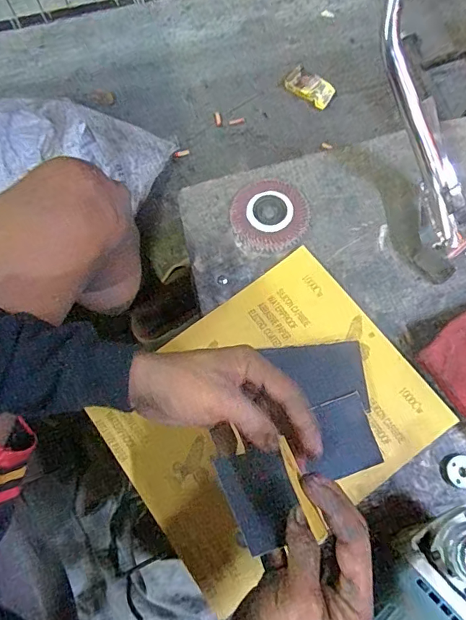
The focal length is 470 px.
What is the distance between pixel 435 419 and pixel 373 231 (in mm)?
206

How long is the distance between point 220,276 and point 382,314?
17.3 cm

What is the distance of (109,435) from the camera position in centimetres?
45.2

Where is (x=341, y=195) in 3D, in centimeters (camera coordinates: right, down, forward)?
(12.3, -13.0, 53.0)

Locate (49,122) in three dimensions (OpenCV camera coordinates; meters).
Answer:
(-0.349, -0.357, 0.895)

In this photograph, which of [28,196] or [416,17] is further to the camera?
[416,17]

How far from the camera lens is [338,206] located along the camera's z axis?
1.725ft

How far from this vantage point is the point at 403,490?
0.434 metres

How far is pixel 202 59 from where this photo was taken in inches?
46.03

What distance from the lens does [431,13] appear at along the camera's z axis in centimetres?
116.1

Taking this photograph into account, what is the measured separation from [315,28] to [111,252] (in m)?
1.022

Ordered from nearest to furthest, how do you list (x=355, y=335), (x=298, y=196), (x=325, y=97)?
(x=355, y=335)
(x=298, y=196)
(x=325, y=97)

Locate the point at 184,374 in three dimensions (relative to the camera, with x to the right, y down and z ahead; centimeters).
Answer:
(-3.4, 4.6, 33.5)

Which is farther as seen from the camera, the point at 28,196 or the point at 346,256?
the point at 346,256

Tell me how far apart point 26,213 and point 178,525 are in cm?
31.1

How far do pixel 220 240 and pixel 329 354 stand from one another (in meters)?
0.170

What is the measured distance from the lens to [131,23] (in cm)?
114.2

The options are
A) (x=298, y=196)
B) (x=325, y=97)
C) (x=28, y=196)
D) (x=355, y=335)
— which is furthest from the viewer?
(x=325, y=97)

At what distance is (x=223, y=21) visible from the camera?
1.196 metres

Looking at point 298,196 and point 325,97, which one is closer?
point 298,196

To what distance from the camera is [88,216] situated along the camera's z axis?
0.425m

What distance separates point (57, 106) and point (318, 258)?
0.672m

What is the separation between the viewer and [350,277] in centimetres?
49.6
